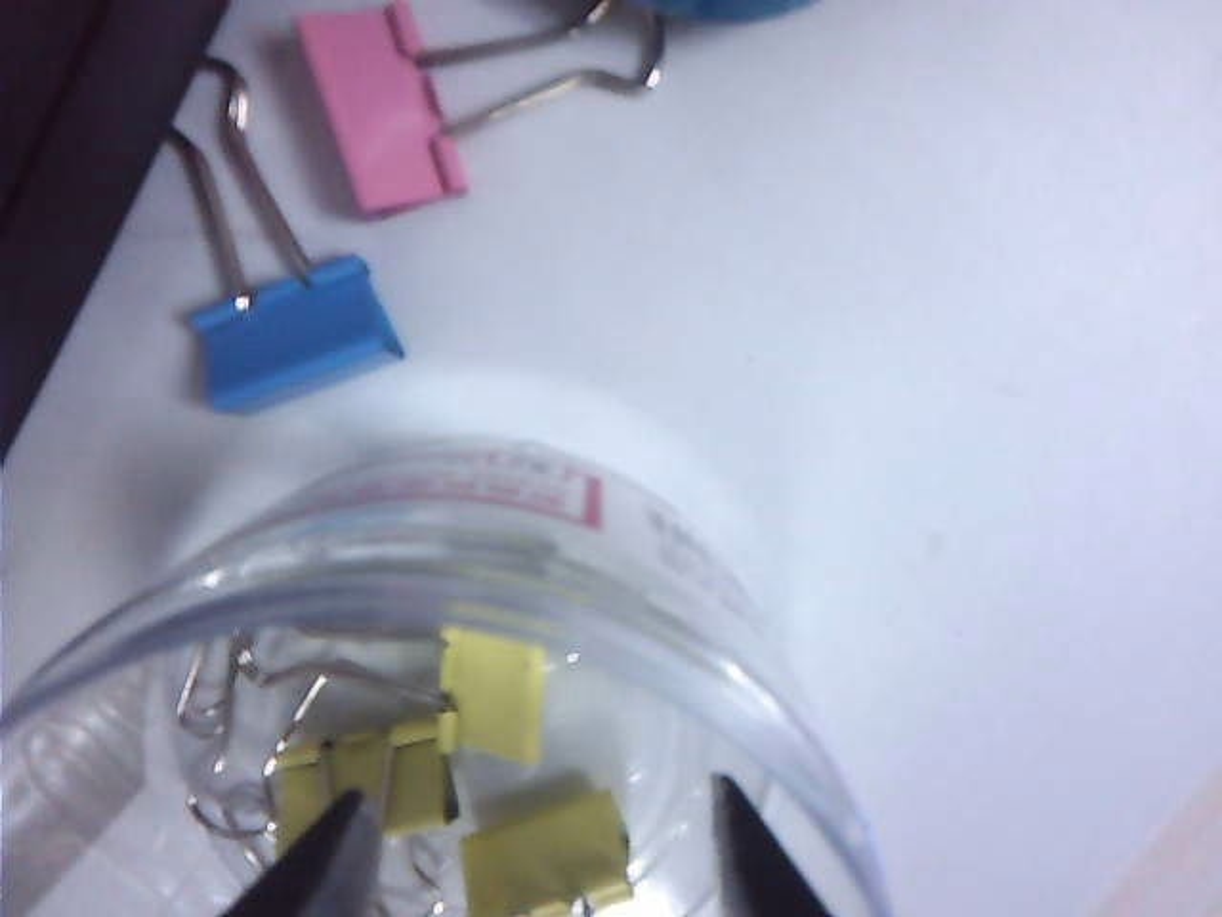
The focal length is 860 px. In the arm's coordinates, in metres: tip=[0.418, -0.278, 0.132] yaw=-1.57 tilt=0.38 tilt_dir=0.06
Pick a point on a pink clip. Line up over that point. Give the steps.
Pink clip: pixel (392, 109)
Going straight down, the gripper lands at: (574, 669)
Gap right in the picture ≈ -0.025 m
Gap up in the picture ≈ 0.080 m
Picture right, in the arm's axes = (cos(yaw), sin(yaw)) = (cos(-1.57), sin(-1.57)) = (0.001, -1.000)
Picture up, in the arm's axes = (-sin(yaw), cos(yaw)) = (1.000, 0.001)
Move = gap right × picture right + gap up × picture up = -0.025 × (0.001, -1.000) + 0.080 × (1.000, 0.001) = (0.080, 0.025) m
Goal = tip + move = (0.418, -0.278) + (0.080, 0.025) = (0.498, -0.253) m
Distance to move = √(0.080² + 0.025²) = 0.084 m
Lined up before the move (within 0.02 m)? 0.084 ≥ 0.02, so no
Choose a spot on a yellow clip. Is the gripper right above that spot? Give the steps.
Yellow clip: pixel (548, 854)
Going straight down, the gripper lands at: (574, 669)
Gap right in the picture ≈ -0.003 m
Gap up in the picture ≈ -0.028 m
Picture right, in the arm's axes = (cos(yaw), sin(yaw)) = (cos(-1.57), sin(-1.57)) = (0.001, -1.000)
Picture up, in the arm's axes = (-sin(yaw), cos(yaw)) = (1.000, 0.001)
Move = gap right × picture right + gap up × picture up = -0.003 × (0.001, -1.000) + (-0.028) × (1.000, 0.001) = (-0.028, 0.003) m
Goal = tip + move = (0.418, -0.278) + (-0.028, 0.003) = (0.390, -0.275) m
Distance to move = √((-0.028)² + 0.003²) = 0.028 m
Lined up (within 0.02 m)? 0.028 ≥ 0.02, so no
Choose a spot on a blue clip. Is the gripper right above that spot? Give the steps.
Blue clip: pixel (298, 335)
Going straight down, the gripper lands at: (574, 669)
Gap right in the picture ≈ -0.038 m
Gap up in the picture ≈ 0.051 m
Picture right, in the arm's axes = (cos(yaw), sin(yaw)) = (cos(-1.57), sin(-1.57)) = (0.001, -1.000)
Picture up, in the arm's axes = (-sin(yaw), cos(yaw)) = (1.000, 0.001)
Move = gap right × picture right + gap up × picture up = -0.038 × (0.001, -1.000) + 0.051 × (1.000, 0.001) = (0.051, 0.038) m
Goal = tip + move = (0.418, -0.278) + (0.051, 0.038) = (0.469, -0.240) m
Distance to move = √(0.051² + 0.038²) = 0.064 m
Lined up (within 0.02 m)? 0.064 ≥ 0.02, so no
